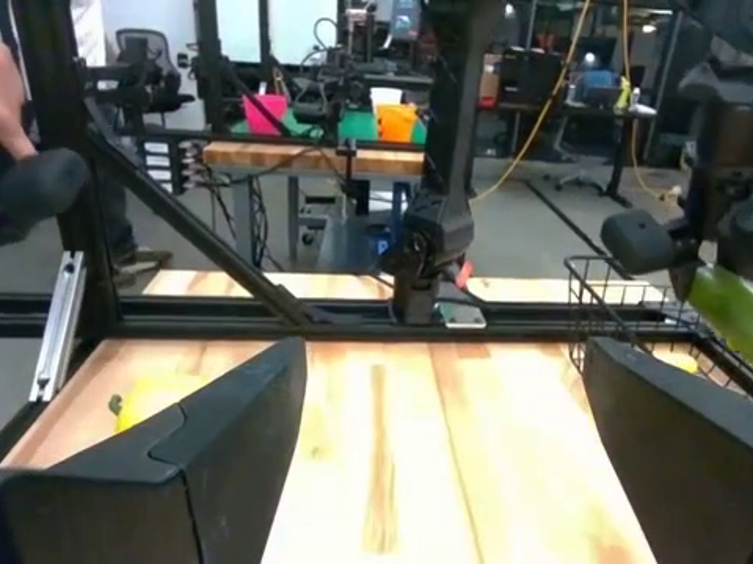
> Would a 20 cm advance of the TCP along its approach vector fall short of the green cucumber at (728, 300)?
Yes
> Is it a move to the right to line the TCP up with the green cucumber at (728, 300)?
Yes
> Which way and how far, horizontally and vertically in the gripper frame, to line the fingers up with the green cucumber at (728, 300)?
Right 24.5 cm, down 10.3 cm
